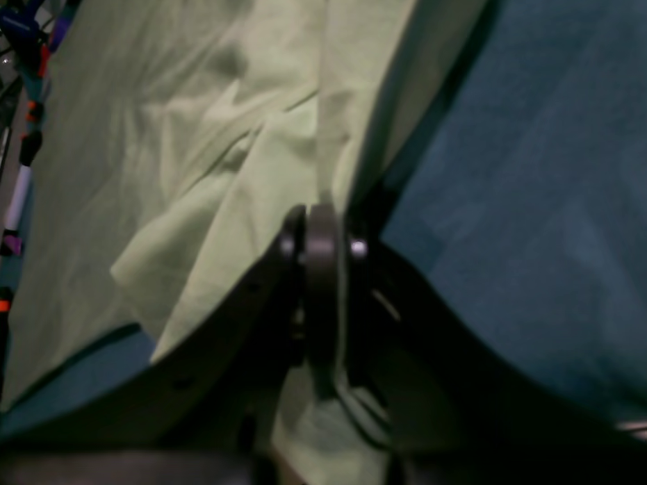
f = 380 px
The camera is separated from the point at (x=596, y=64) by 111 mm.
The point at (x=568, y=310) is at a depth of 105 mm.
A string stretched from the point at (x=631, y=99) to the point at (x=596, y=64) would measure 15 mm.
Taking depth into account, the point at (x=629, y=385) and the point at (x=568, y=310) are 23 mm apart.
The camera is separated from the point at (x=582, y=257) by 104 mm.
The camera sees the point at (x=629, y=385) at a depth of 94 mm.
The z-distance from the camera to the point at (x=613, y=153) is 104 mm.
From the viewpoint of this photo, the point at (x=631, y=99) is 104 mm away.
